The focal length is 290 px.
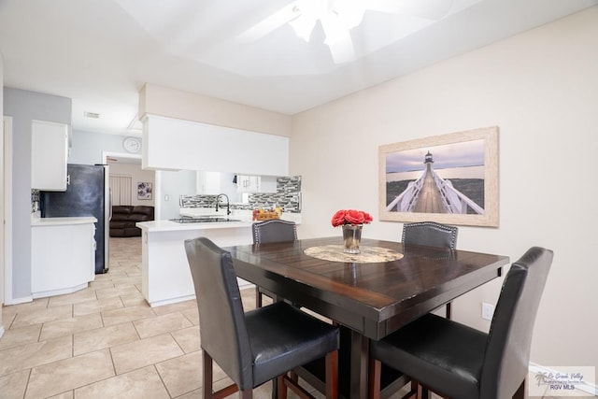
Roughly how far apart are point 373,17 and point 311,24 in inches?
26.0

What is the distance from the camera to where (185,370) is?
6.58ft

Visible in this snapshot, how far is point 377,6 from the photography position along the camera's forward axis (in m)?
1.67

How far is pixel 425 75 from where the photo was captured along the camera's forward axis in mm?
2625

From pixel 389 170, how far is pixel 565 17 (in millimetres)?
1580

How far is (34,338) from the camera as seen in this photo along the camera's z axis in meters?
2.40

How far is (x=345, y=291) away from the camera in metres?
1.06

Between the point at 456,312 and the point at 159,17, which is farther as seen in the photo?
the point at 456,312

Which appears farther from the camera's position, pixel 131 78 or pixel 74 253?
pixel 74 253

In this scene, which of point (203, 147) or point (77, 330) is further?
point (203, 147)

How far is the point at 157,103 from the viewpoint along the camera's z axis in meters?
3.13

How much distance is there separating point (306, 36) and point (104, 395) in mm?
2401

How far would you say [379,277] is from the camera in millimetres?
1246

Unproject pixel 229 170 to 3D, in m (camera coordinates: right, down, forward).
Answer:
(-0.90, -0.37, 3.77)

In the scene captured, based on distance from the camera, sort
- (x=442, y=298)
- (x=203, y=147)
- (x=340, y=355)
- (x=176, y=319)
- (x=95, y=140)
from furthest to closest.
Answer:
(x=95, y=140) > (x=203, y=147) > (x=176, y=319) > (x=340, y=355) > (x=442, y=298)

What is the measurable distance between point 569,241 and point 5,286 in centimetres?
504

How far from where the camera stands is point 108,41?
2.27 metres

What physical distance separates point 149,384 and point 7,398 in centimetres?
77

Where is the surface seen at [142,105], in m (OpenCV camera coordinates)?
(-1.73, -1.04, 3.21)

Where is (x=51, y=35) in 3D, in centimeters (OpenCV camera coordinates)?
(-188, -124, 221)

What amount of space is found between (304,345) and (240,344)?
305 mm

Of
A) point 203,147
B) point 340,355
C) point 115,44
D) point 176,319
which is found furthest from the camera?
point 203,147

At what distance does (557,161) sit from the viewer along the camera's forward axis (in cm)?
193
